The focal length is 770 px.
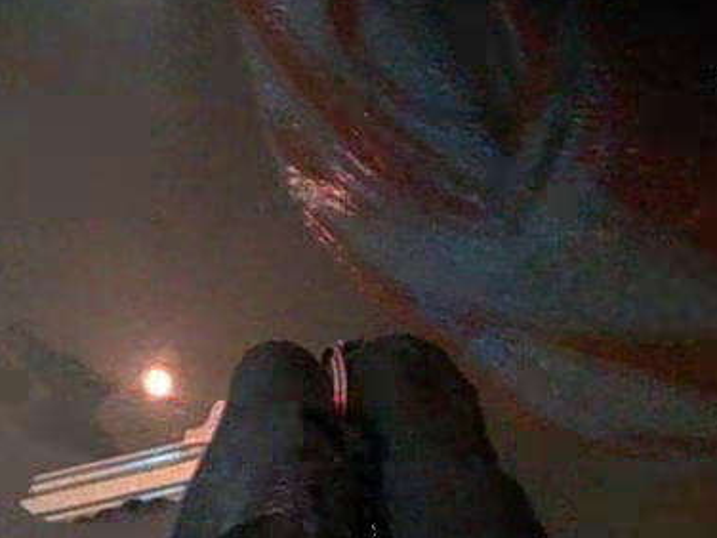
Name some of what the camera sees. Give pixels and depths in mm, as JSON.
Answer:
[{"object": "small silver keys", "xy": [113, 475], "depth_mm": 151}]

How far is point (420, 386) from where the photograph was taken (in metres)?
0.081

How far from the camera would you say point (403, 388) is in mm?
81

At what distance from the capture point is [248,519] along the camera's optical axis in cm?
6.1

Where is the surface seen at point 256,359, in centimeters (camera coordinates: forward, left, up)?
(8.8, 1.2, -1.0)

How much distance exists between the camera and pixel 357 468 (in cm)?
7.1

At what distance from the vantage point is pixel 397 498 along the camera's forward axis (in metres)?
0.067

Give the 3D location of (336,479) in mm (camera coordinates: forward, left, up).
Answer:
(67, 2, -18)

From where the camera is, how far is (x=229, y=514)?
62mm

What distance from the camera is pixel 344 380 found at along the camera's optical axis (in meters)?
0.086

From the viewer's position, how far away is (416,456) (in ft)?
0.230
